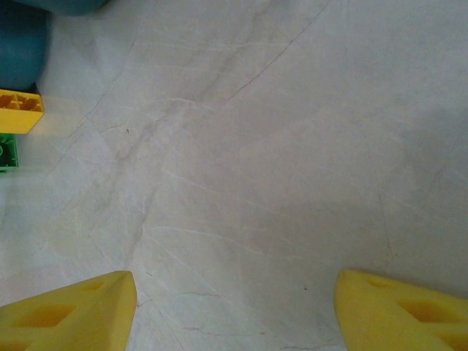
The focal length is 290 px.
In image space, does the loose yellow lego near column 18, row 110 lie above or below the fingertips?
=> The loose yellow lego near column 18, row 110 appears above the fingertips in the frame.
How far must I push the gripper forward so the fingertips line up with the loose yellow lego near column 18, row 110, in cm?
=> Close to 12.9 cm.
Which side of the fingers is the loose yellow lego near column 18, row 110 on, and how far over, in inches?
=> Just about 5.9 in to the left.
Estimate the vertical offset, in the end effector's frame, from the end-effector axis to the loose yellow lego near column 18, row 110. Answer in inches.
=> Shift 1.0 in up.
